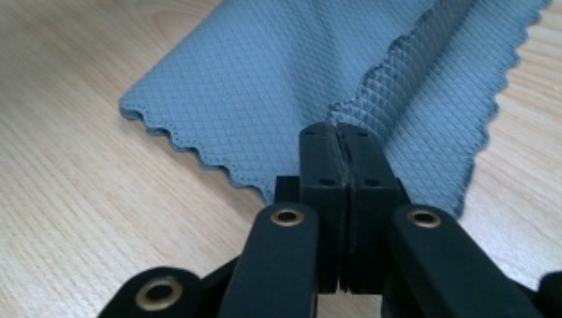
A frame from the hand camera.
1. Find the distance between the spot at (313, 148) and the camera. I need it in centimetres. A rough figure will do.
9 centimetres
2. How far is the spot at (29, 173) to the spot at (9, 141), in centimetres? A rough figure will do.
2 centimetres
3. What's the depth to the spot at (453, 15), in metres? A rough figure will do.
0.15 metres
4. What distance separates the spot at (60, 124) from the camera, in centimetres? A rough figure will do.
15 centimetres
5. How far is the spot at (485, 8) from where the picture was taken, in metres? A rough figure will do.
0.16 metres
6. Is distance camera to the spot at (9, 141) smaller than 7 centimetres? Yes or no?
No
